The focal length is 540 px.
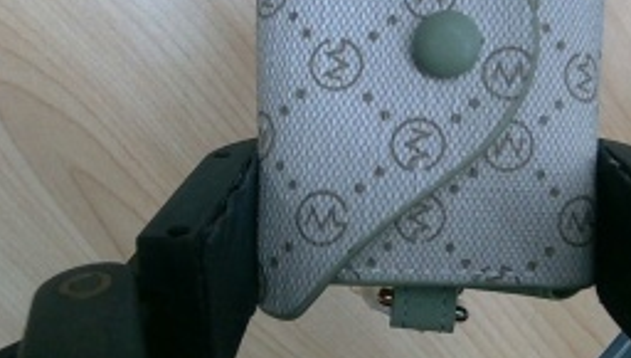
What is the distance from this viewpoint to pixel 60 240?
204 millimetres

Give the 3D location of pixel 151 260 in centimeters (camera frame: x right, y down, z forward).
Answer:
(-2.0, 1.0, 6.9)

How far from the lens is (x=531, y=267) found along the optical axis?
83 mm

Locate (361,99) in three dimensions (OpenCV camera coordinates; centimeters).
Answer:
(0.7, -1.2, 8.2)

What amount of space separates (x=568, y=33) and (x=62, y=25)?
0.585 ft

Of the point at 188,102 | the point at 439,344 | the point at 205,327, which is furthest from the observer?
the point at 439,344

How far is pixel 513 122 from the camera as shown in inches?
3.16

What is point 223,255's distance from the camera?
2.95 inches

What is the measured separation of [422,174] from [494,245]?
0.64 inches

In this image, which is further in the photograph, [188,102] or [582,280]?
[188,102]

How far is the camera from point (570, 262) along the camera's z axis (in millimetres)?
83

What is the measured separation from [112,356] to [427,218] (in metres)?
0.05

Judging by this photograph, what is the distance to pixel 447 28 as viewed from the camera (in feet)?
0.25

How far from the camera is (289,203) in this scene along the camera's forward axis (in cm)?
8.6

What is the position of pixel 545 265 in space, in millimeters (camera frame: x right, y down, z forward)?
(37, 14, 83)

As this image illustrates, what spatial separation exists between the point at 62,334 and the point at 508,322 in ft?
0.75

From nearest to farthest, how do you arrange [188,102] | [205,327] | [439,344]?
[205,327] → [188,102] → [439,344]

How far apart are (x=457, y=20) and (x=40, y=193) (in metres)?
0.17

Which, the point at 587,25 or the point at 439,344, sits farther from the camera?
the point at 439,344

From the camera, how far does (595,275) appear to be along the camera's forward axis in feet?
0.28

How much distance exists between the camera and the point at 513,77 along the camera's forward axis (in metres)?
0.08
